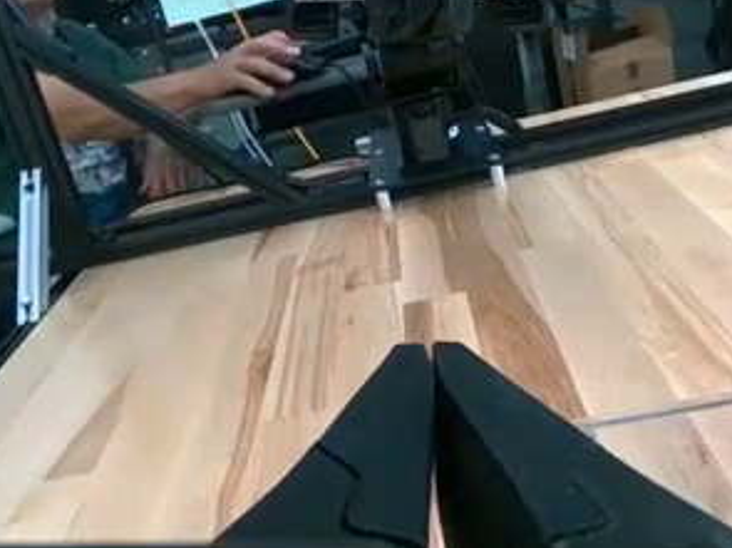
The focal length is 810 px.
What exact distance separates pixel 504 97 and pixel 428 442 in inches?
41.86

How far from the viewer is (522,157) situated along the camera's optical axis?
734 millimetres

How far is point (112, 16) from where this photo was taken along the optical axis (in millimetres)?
3515

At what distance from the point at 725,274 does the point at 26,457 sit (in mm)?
435

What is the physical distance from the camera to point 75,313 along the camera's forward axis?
0.67 meters

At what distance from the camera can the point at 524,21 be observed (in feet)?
1.96

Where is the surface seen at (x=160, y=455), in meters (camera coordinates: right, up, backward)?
(-0.116, -0.101, -0.455)

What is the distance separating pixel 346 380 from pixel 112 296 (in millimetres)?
300

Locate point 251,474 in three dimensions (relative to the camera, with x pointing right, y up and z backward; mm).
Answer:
(-59, -103, -418)

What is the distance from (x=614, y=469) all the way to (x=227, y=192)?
81.6 centimetres

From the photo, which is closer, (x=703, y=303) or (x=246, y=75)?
(x=703, y=303)

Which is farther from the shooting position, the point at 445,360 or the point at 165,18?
the point at 165,18

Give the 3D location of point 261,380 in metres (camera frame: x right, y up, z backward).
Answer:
(-0.065, -0.066, -0.502)

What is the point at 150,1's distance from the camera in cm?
306.3

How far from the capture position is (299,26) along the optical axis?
0.57 metres

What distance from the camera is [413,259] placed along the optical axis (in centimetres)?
61.2

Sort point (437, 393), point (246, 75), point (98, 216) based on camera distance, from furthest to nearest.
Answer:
point (246, 75) → point (98, 216) → point (437, 393)

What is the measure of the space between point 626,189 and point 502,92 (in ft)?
1.62

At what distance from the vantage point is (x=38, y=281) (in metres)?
0.71

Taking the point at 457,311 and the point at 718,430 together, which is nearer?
the point at 718,430

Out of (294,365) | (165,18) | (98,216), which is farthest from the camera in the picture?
(165,18)

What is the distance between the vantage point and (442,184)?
2.408 ft
